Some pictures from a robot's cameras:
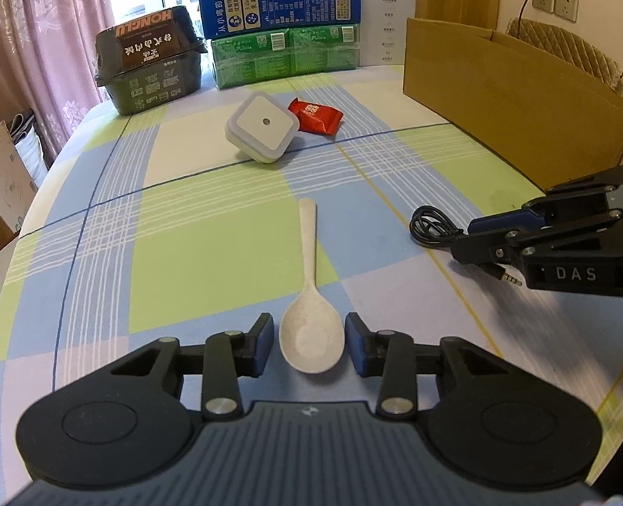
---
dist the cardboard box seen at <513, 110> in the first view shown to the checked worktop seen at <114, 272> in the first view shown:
0.414 meters.
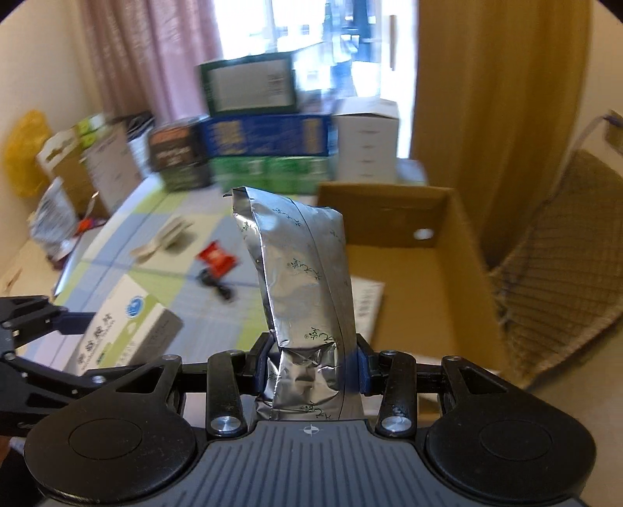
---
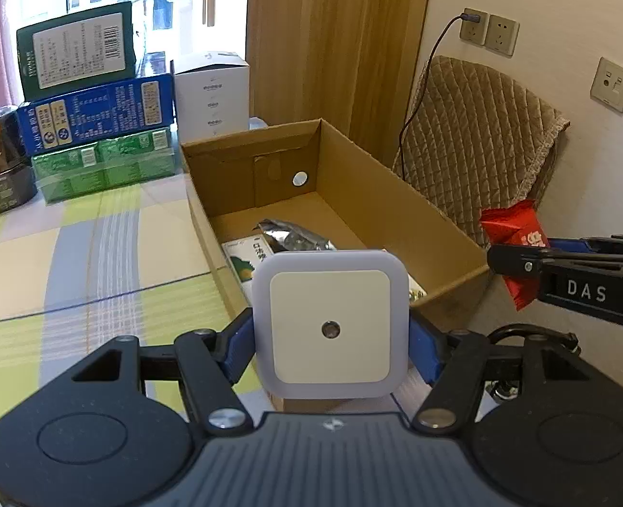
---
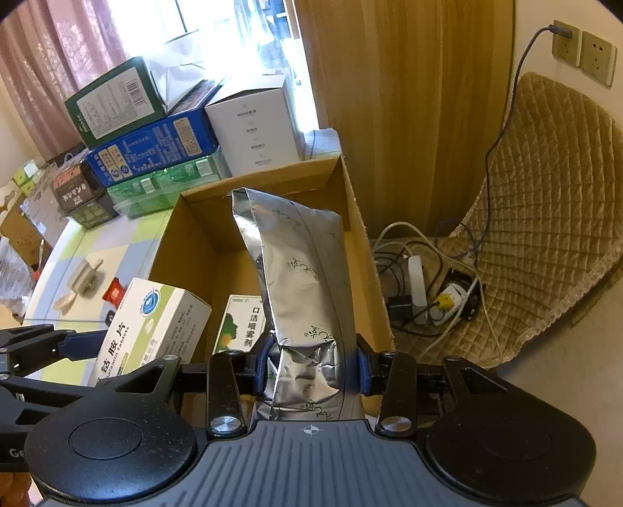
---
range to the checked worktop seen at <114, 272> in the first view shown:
0.206 meters.
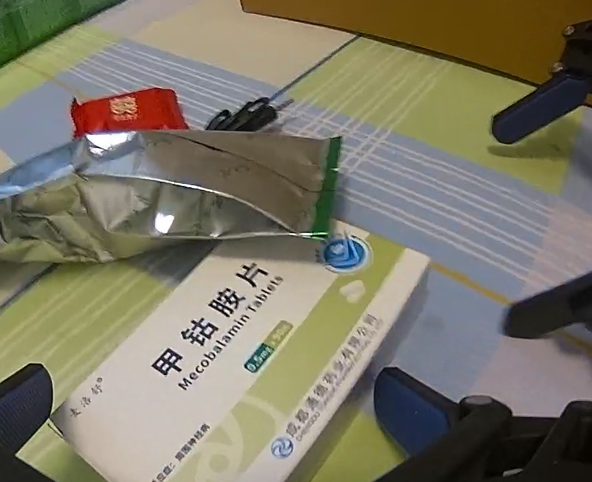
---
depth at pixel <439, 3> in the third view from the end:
0.730 meters.
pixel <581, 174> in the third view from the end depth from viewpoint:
0.564 meters.
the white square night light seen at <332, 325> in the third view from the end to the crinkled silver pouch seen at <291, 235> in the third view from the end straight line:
0.301 meters.
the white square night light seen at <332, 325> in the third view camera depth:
0.132 meters.
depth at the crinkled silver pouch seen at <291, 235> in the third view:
0.428 meters.
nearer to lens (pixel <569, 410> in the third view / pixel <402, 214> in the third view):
Pixel <569, 410> in the third view.
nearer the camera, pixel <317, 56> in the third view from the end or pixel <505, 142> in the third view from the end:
Pixel <505, 142> in the third view from the end.
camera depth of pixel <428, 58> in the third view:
0.815 meters.
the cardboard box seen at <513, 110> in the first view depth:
0.242 meters.
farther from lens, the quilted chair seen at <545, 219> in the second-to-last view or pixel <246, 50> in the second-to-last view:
Pixel <246, 50> in the second-to-last view.
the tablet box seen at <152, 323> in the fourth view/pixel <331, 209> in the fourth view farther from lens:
Pixel <331, 209> in the fourth view.
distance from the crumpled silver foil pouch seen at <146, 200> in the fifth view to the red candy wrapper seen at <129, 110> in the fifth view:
0.113 meters.
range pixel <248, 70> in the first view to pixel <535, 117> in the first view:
0.435 meters.
